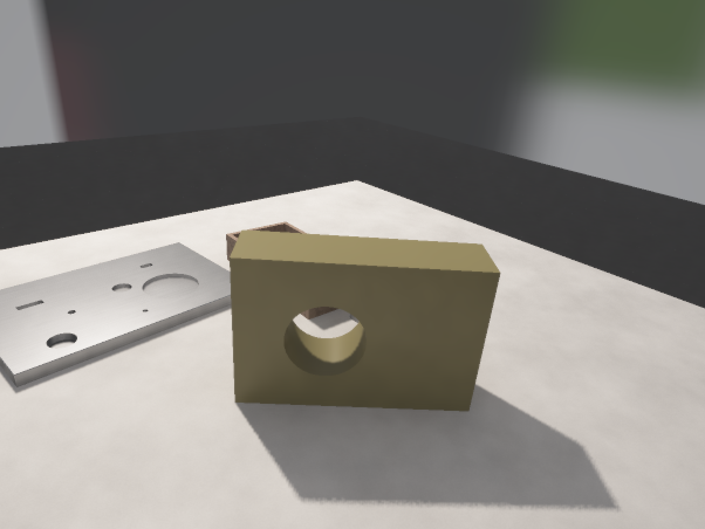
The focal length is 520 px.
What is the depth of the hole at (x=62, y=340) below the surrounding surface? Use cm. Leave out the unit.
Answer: 0.6
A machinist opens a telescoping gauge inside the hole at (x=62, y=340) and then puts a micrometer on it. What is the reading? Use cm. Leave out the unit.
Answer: 1.9
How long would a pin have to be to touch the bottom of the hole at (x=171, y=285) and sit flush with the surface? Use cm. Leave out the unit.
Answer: 0.3
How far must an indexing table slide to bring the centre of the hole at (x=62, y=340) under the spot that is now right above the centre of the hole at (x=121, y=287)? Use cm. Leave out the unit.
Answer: 8.1
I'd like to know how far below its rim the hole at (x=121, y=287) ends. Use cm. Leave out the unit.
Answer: 0.3
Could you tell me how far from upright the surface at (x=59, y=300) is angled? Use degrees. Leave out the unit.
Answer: 90
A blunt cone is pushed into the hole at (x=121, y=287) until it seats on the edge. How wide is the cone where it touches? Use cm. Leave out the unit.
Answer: 1.5
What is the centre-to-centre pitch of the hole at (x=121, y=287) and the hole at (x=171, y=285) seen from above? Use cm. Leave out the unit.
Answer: 3.9
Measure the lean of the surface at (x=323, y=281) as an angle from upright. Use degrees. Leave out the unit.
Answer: 0
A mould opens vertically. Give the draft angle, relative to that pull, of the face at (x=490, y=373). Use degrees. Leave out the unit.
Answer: 90
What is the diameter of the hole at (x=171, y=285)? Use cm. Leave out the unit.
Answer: 4.6
